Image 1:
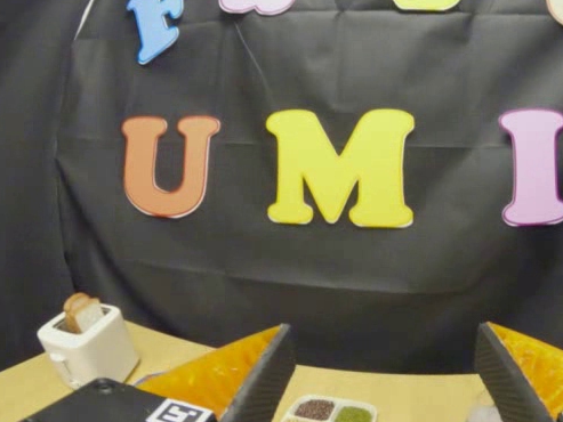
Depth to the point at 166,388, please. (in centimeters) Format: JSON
{"estimate_cm": 9.9}
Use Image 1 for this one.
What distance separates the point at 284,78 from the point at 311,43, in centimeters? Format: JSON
{"estimate_cm": 10.8}
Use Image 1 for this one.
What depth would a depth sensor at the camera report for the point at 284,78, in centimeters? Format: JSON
{"estimate_cm": 78.6}
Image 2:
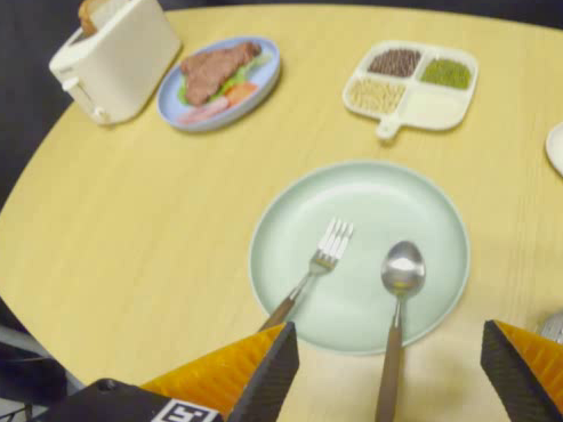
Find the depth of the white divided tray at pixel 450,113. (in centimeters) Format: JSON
{"estimate_cm": 38.1}
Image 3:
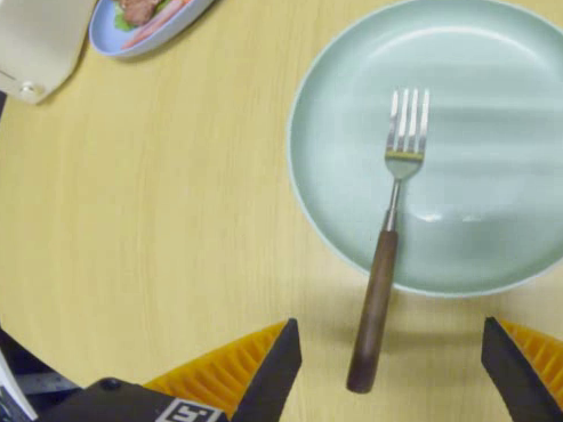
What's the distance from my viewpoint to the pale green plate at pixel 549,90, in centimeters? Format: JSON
{"estimate_cm": 17.6}
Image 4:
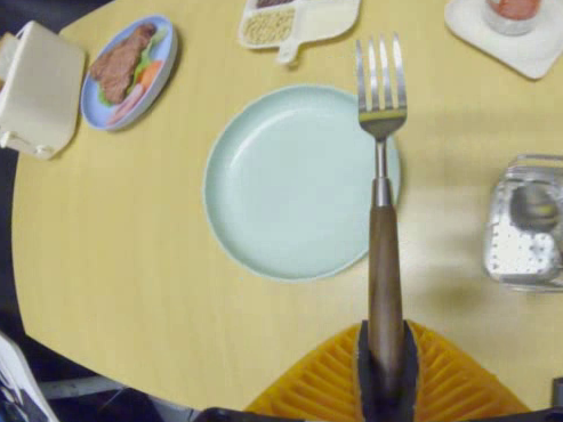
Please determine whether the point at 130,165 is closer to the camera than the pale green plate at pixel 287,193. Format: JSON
{"estimate": false}
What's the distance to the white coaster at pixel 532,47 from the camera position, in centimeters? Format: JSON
{"estimate_cm": 28.0}
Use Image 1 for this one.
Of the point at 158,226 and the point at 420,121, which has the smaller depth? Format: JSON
{"estimate": "point at 420,121"}
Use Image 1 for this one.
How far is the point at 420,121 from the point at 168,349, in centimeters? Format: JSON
{"estimate_cm": 86.1}
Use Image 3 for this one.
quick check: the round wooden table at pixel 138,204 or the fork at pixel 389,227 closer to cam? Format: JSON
{"estimate": "fork"}
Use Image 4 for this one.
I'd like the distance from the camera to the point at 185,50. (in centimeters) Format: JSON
{"estimate_cm": 48.5}
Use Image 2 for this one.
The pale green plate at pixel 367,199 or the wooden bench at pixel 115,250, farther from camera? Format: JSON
{"estimate": "wooden bench"}
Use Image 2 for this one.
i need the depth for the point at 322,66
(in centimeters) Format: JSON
{"estimate_cm": 50.5}
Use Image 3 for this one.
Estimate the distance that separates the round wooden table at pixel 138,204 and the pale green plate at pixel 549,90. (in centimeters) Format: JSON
{"estimate_cm": 33.1}
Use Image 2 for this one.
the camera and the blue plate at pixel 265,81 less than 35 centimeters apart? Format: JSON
{"estimate": false}
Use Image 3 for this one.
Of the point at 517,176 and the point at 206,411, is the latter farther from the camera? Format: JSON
{"estimate": false}
